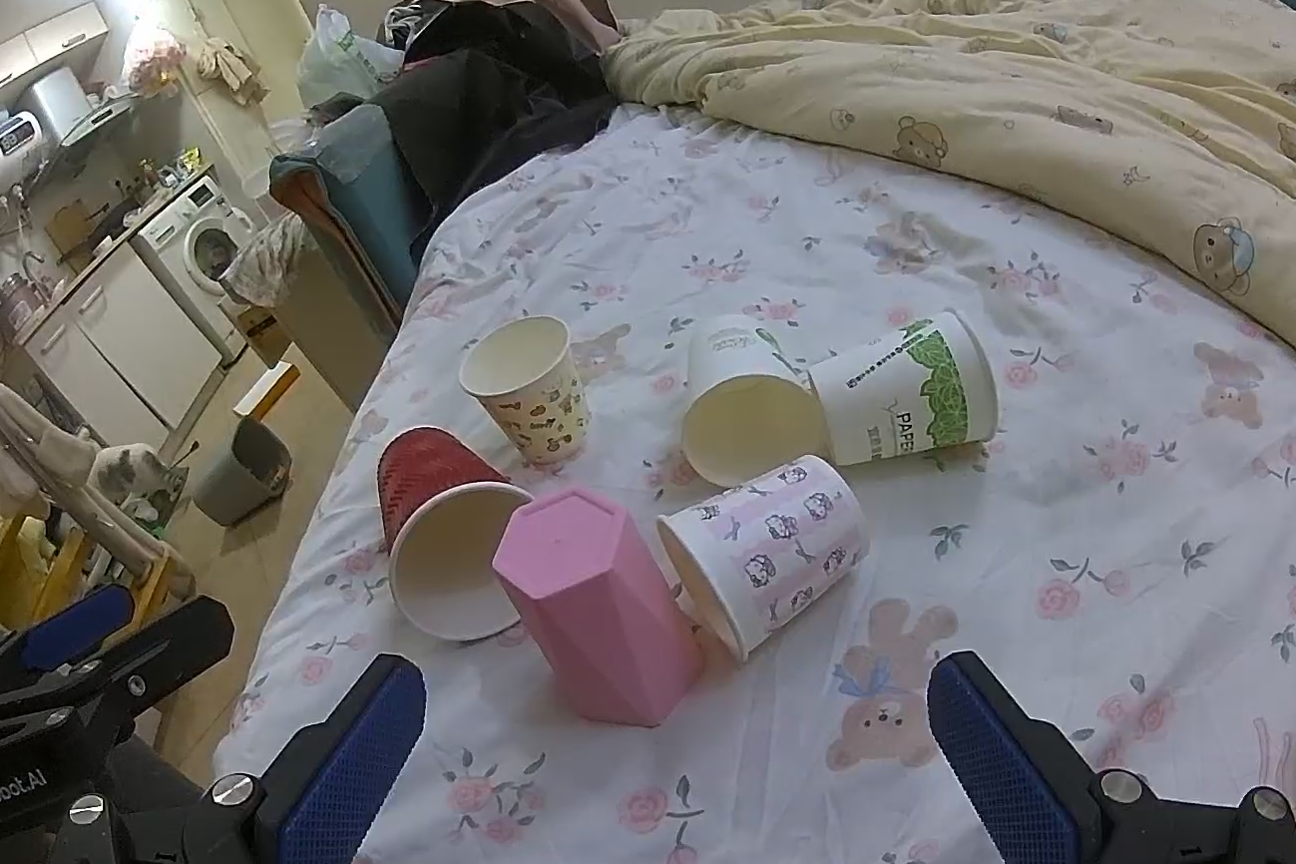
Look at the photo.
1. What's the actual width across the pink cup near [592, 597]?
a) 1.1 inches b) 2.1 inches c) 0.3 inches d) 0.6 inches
b)
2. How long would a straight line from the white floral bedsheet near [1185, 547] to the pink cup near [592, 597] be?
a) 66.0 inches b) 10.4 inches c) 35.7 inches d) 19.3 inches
b)
